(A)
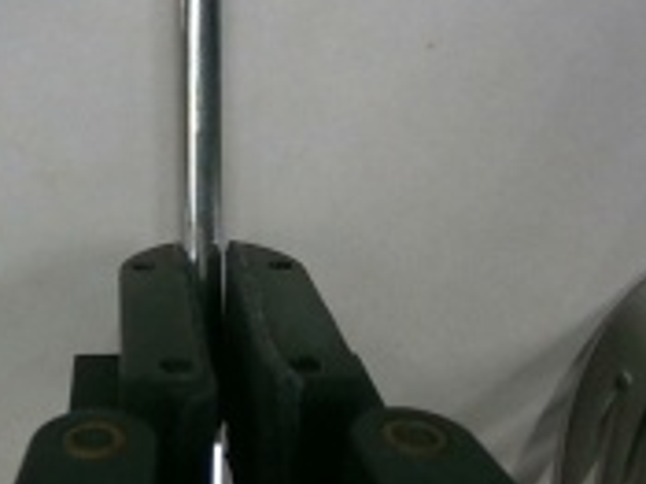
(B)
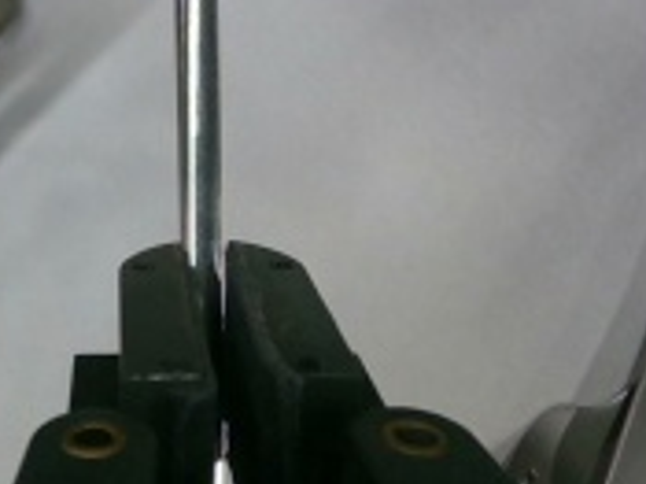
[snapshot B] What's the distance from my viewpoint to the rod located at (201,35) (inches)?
4.2 inches.
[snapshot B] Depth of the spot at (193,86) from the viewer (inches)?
4.2 inches.
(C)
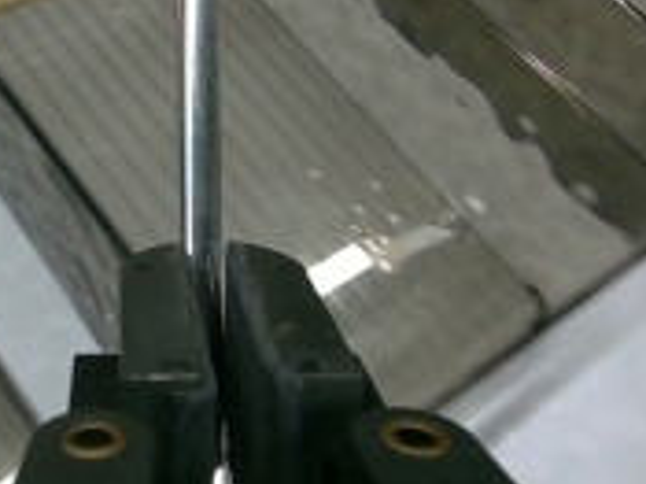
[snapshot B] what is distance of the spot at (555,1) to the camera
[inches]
9.8 inches.
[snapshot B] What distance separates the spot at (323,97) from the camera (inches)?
8.5 inches.
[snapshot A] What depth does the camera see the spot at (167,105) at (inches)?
4.5 inches.
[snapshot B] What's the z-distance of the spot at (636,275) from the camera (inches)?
9.0 inches.
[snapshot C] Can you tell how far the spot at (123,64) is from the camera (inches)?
12.9 inches.
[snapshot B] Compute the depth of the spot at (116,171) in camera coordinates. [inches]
7.5 inches.
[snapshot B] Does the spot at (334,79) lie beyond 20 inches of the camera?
No.
